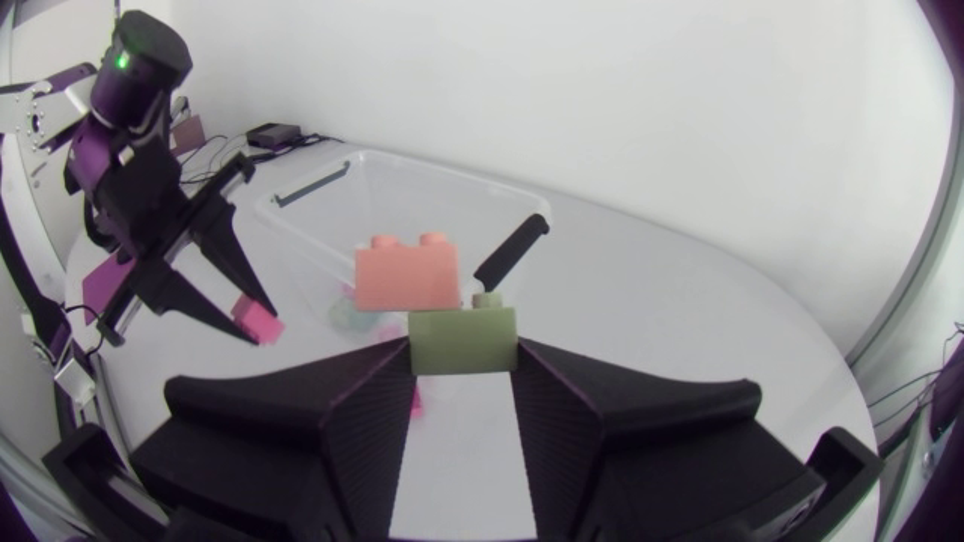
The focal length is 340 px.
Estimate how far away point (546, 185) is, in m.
0.764
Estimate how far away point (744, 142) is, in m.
0.467
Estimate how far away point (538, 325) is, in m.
0.434
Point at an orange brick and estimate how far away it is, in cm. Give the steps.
Location: (407, 274)
Opposite edges: (354, 274), (457, 271)
Apparent span = √((457 - 354)² + (274 - 271)²) = 103 px
Real span ≈ 3.2 cm
Distance = focal length × real span / apparent span = 340 × 3.2 / 103 = 10.6 cm
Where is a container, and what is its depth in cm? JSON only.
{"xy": [451, 172], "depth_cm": 38.3}
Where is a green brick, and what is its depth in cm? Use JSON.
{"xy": [463, 339], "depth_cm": 9.9}
